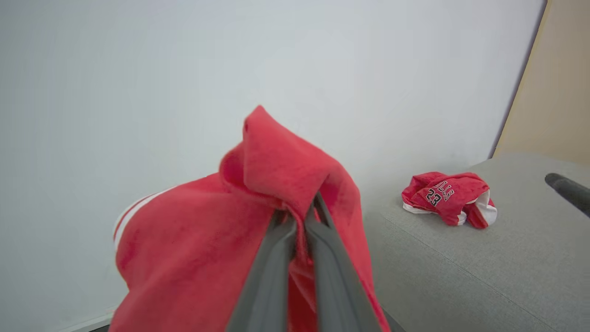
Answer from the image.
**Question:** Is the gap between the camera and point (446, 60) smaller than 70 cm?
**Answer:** Nope

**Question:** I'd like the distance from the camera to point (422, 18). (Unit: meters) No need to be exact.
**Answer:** The camera is 0.72 m from point (422, 18).

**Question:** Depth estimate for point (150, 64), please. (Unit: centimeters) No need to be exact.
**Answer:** It's about 42 cm away.

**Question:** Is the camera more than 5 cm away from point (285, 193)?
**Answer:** Yep

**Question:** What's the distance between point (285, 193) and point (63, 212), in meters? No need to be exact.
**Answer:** Around 0.59 m, point to point.

